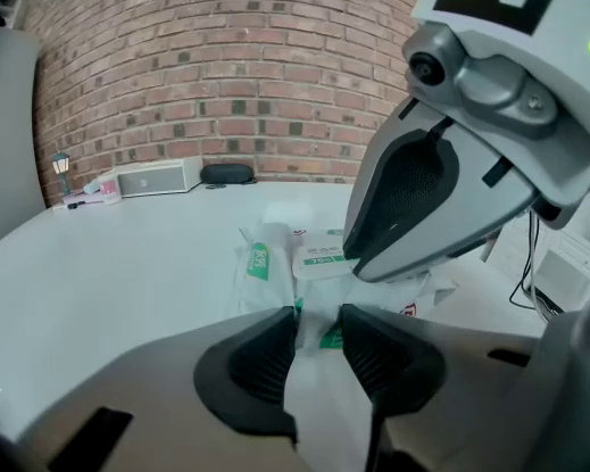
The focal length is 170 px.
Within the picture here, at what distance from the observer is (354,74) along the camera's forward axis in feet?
1.312

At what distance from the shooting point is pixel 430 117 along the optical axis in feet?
0.200

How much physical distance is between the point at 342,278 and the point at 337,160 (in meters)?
0.535

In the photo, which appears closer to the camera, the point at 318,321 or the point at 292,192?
the point at 318,321

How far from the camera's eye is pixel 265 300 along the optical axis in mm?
109

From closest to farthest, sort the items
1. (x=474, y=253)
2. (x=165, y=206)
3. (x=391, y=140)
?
(x=391, y=140) → (x=474, y=253) → (x=165, y=206)

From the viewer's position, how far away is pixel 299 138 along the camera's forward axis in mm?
496

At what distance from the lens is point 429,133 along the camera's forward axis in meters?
0.063

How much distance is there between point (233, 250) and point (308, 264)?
0.116m

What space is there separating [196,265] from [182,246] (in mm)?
52

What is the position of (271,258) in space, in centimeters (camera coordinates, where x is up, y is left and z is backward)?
(-1.7, 1.8, -12.9)

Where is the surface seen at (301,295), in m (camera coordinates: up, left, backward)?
(-0.038, -0.004, -0.109)

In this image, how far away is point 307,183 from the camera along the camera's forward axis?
534 millimetres

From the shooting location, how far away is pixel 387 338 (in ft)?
0.178

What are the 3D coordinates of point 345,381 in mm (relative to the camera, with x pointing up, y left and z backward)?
(-90, -28, -85)

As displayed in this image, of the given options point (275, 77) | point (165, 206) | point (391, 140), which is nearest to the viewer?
point (391, 140)

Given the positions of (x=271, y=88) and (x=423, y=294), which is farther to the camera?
(x=271, y=88)

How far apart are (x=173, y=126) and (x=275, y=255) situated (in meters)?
0.581

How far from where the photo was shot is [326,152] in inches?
20.84

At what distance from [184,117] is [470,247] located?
659 millimetres

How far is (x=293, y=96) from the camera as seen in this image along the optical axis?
1.403ft

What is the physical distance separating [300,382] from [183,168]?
473 millimetres

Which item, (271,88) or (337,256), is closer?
(337,256)
